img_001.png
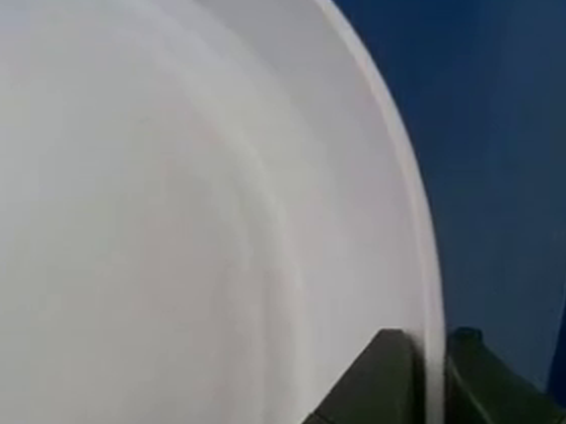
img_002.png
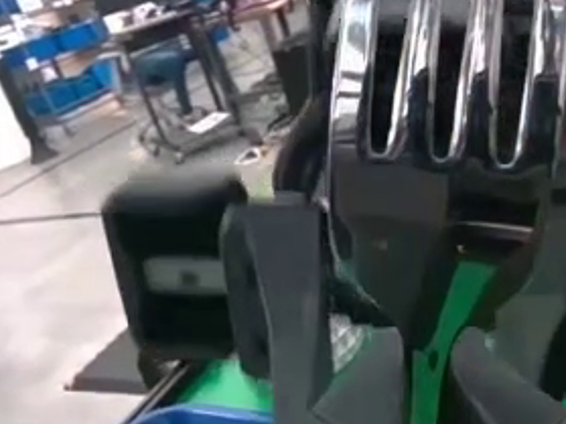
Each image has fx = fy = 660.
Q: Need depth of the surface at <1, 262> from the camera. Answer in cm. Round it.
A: 455
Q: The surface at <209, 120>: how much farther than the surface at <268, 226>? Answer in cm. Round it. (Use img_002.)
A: 556
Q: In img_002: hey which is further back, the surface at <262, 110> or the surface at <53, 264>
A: surface at <262, 110>
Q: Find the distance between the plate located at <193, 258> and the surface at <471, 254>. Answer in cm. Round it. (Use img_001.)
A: 6
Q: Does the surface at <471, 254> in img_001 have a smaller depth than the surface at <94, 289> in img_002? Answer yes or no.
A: yes
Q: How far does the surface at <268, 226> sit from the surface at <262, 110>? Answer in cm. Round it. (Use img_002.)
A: 551
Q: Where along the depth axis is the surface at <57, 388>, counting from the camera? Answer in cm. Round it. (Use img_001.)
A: 13
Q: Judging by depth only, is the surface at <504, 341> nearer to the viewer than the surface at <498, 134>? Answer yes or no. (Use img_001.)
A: yes
